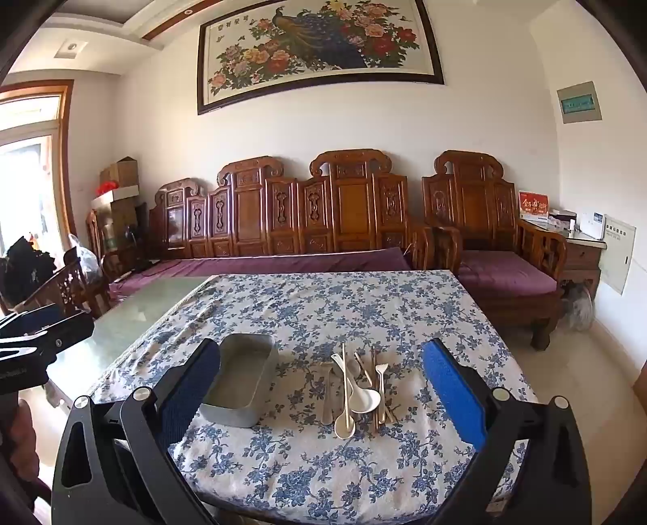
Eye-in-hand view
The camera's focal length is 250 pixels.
I need to know: is the empty grey metal box at (243, 380) nearer the camera than the armchair at (497, 250) is?
yes
In this picture, how far from the camera is pixel (276, 123)? Reply in plain English.
About 147cm from the camera.
please estimate depth for the blue floral tablecloth at (344, 307)
Reply in plain English.
I'd estimate 70cm.
Find the distance between pixel (220, 93) and the camera. Reply in plain English.
That's 140cm.
